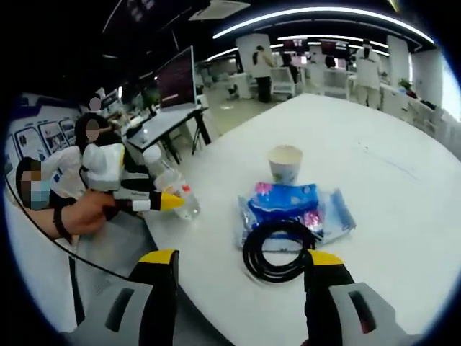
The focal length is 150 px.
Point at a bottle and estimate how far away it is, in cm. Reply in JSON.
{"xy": [170, 182], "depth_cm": 25.4}
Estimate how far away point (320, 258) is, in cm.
7.8
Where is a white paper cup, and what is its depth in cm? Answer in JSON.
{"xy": [285, 158], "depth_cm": 28.5}
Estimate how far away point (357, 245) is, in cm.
19.1
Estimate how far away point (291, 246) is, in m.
0.22
